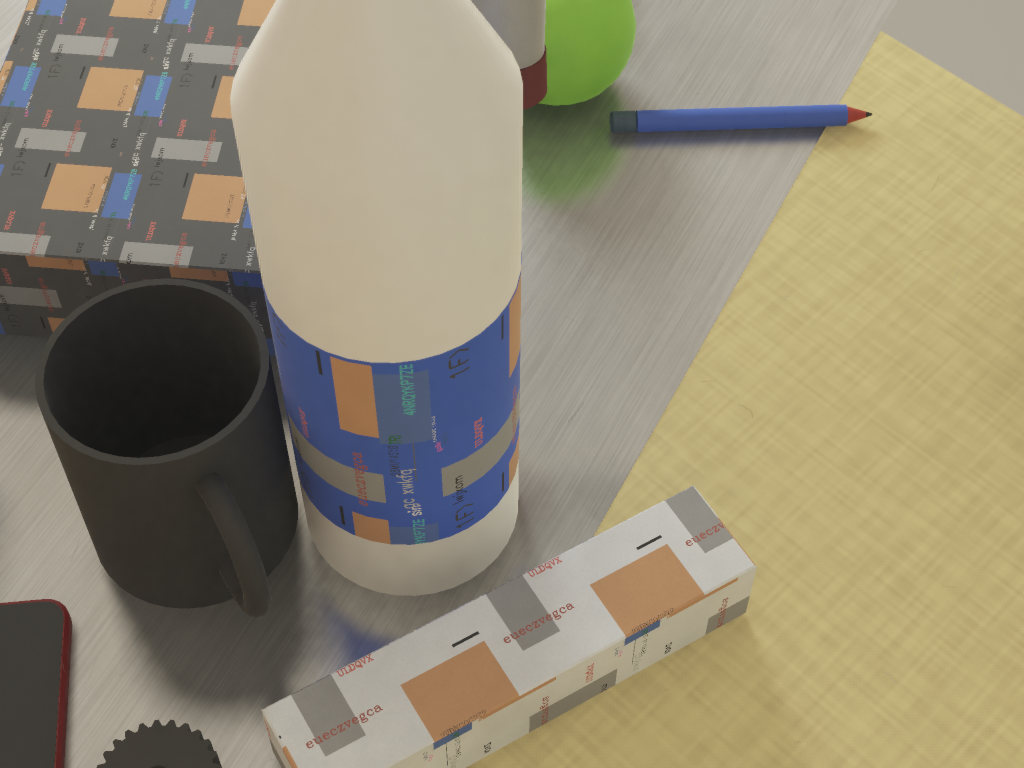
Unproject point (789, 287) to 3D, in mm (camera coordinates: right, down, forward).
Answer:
(127, -44, 753)

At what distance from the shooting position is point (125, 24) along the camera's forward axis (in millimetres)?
770

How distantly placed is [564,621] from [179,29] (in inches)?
13.59

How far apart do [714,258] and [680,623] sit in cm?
20.5

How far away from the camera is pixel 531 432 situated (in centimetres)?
70.5

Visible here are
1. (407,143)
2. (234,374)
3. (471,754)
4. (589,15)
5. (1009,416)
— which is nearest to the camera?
(407,143)

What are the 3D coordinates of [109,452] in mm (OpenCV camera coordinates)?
(-164, 28, 673)

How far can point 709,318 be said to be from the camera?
0.742 m

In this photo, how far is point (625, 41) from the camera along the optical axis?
786 millimetres

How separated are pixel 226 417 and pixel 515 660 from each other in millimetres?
171

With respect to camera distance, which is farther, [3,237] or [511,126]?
[3,237]

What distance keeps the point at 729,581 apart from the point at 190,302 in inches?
9.02

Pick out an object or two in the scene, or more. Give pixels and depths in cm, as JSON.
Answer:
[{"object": "pen", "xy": [734, 118], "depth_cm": 80.4}]

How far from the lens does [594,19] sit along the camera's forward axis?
0.770 metres

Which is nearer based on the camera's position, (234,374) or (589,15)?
(234,374)

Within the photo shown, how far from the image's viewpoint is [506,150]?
1.601 ft

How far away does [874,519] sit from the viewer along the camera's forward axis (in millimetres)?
681

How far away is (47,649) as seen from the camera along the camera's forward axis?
2.084 feet
